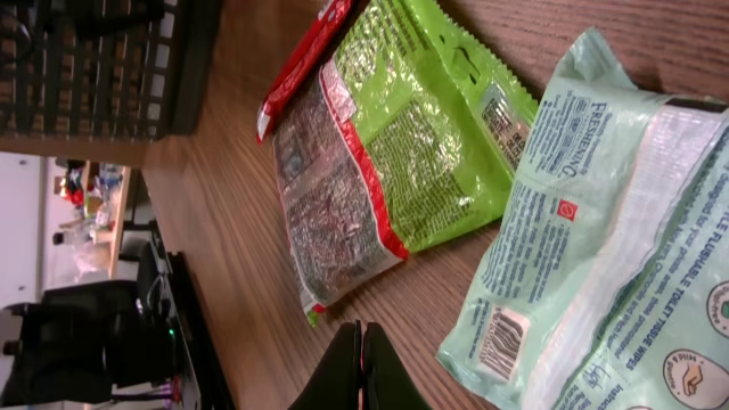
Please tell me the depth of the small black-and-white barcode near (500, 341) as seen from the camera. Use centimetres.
12.2 cm
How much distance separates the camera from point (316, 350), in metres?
0.248 m
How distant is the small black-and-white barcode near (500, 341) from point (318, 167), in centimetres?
13.3 cm
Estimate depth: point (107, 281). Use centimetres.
226.7 cm
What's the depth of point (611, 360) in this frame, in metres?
0.095 m
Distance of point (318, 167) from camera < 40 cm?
Yep
